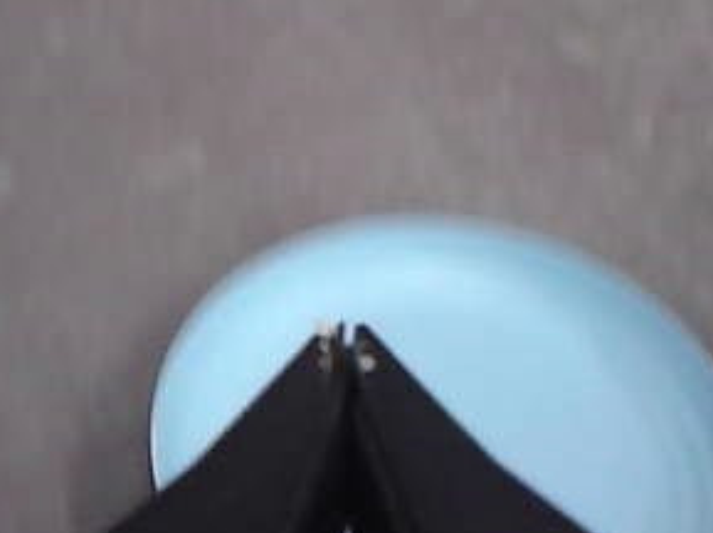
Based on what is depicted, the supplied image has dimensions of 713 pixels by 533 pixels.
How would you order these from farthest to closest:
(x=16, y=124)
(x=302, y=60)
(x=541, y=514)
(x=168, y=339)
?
(x=302, y=60) → (x=16, y=124) → (x=168, y=339) → (x=541, y=514)

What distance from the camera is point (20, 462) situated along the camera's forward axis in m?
0.40

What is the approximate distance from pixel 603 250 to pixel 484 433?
12.4 centimetres

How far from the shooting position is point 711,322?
474 mm

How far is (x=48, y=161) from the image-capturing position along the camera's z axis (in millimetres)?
522

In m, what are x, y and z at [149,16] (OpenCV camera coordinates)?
(-0.118, -0.142, 0.622)

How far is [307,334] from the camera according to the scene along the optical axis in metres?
0.45

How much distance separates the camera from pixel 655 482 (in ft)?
1.33

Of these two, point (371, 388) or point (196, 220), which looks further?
point (196, 220)

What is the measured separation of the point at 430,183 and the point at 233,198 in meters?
0.09

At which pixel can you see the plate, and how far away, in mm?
(573,396), 435 mm

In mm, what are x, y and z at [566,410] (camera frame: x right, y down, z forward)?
(78, 53, 430)

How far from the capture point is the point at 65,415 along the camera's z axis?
0.42m

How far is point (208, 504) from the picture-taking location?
3.61 inches

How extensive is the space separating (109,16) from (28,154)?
0.13m

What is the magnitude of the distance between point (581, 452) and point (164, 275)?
18.3cm

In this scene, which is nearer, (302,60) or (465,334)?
(465,334)

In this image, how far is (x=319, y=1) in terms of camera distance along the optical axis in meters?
0.65
